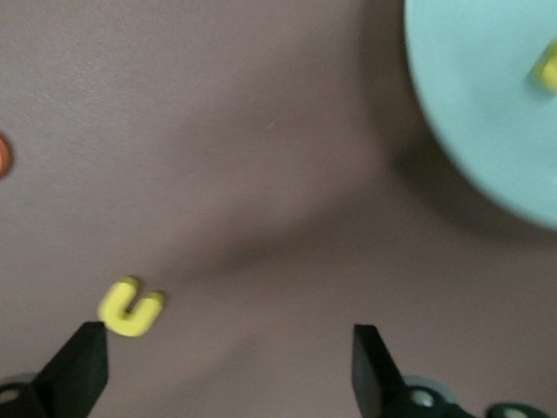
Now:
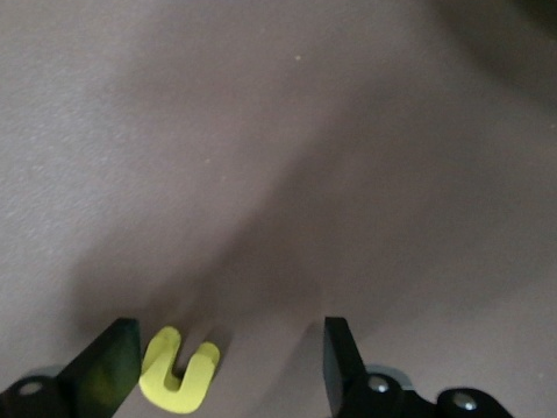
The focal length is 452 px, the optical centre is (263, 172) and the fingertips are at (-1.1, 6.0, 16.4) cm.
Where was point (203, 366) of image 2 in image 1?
[150, 307]
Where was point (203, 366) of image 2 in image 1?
[150, 307]
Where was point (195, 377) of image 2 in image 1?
[143, 314]
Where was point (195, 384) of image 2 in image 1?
[142, 318]
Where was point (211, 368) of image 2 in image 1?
[157, 309]
